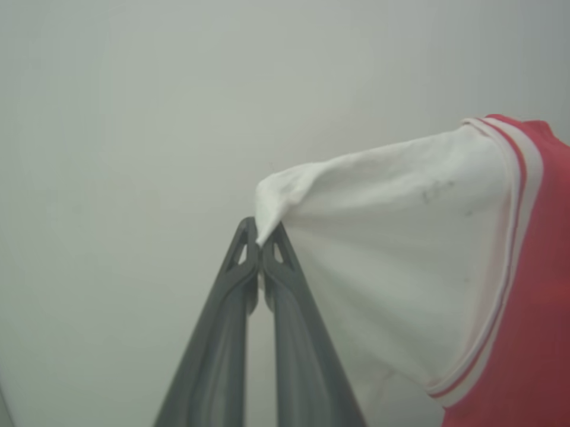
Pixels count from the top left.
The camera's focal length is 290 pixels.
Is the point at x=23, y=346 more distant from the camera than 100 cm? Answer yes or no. no
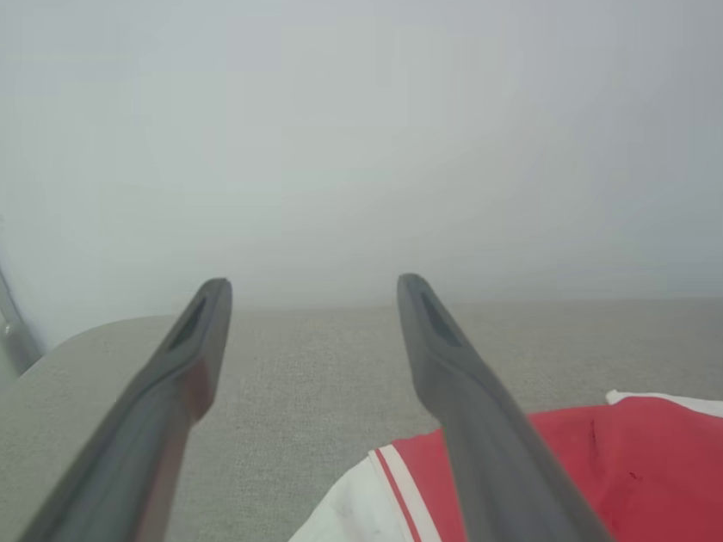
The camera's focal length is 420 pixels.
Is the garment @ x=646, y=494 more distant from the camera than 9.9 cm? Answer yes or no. yes
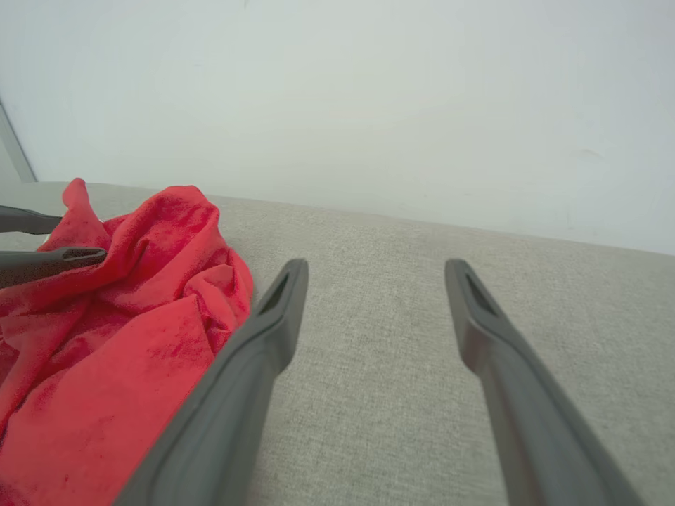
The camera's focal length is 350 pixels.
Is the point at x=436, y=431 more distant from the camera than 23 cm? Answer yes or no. no
